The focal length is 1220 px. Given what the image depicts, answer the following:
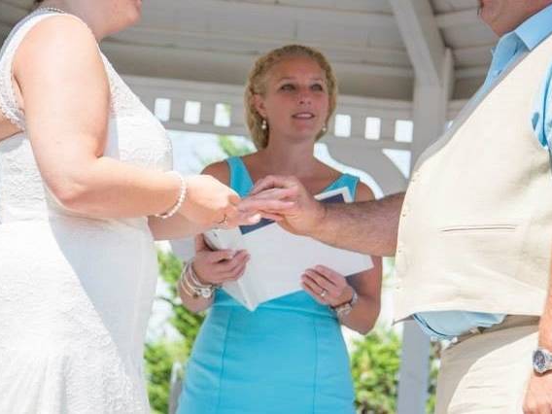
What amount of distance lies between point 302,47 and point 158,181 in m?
2.09

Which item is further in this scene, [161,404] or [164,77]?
[161,404]

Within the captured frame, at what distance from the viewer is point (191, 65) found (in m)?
5.97

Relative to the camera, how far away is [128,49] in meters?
5.95

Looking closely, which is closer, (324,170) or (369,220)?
(369,220)

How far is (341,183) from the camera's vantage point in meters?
4.41

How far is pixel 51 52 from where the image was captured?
2572 millimetres

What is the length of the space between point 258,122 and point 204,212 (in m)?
1.86

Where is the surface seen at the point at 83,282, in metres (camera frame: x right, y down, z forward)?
(-0.41, 0.16, 2.62)

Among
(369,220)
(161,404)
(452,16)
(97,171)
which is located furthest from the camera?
(161,404)

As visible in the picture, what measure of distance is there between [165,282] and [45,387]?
1945 centimetres

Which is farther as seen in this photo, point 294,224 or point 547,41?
point 294,224

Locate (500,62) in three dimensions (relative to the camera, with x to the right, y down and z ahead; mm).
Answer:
(540, -347, 2932)

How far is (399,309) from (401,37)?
3.07 m

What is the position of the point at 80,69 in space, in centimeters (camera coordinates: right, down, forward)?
(-41, -29, 257)

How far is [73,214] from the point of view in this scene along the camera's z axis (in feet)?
8.72

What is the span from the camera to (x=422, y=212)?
2795 mm

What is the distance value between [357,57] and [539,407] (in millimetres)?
3650

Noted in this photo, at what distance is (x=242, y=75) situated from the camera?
5.96 meters

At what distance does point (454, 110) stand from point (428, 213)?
3038 mm

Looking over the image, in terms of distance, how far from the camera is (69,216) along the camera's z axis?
8.73 feet

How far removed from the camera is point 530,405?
2.42m

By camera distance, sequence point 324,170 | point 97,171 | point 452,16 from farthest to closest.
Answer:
1. point 452,16
2. point 324,170
3. point 97,171
